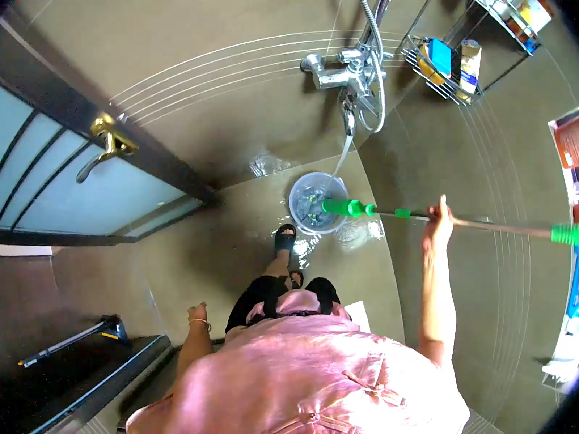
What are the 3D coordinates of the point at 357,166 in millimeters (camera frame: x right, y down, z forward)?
(450, -330, 1402)

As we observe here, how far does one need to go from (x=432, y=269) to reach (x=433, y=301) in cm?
6.6

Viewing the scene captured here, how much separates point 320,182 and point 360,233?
1.392ft

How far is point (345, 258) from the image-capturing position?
4.400ft

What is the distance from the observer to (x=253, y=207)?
4.362ft

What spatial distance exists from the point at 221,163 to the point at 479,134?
1.024m

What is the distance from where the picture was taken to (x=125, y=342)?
1.055 metres

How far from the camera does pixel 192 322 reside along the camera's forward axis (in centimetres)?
50.3

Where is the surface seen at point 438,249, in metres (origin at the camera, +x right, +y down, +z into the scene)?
(0.302, 0.068, 0.375)

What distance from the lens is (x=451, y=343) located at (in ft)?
0.953

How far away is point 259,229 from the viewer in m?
1.270

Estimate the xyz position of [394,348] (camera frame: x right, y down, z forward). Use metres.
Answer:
(0.140, 0.173, 0.232)

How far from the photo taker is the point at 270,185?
1334 millimetres

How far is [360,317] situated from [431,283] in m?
1.055

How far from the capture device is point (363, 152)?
131.3 cm

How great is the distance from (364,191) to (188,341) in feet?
4.382

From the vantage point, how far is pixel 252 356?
0.224 metres
